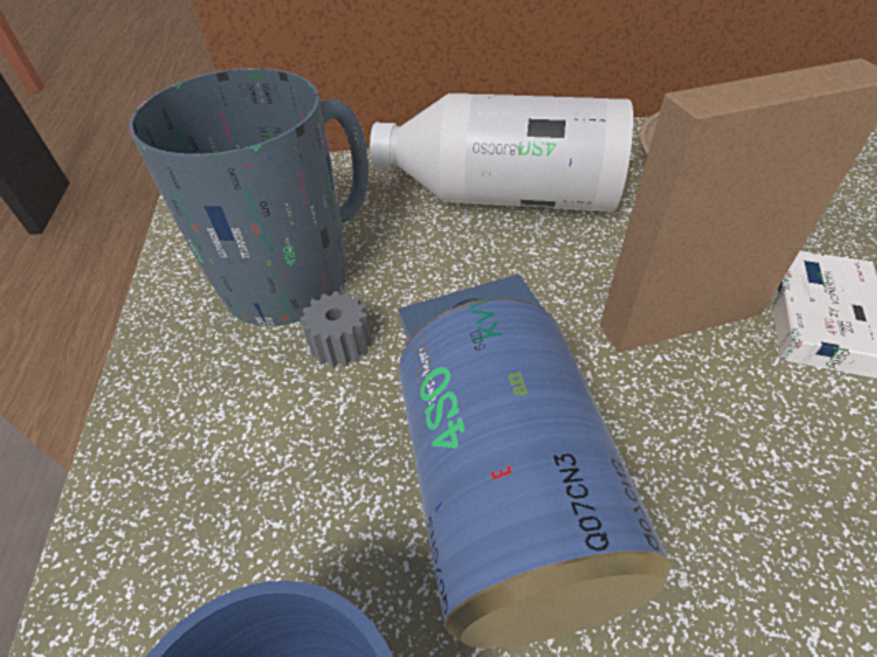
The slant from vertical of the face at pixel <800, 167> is 0°.
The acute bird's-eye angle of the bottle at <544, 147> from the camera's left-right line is 9°.
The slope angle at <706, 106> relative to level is 0°.
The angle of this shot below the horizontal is 48°.
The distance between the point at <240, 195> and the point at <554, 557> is 0.193 m.
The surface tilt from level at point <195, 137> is 89°.
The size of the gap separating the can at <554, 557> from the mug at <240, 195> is 0.086 m.
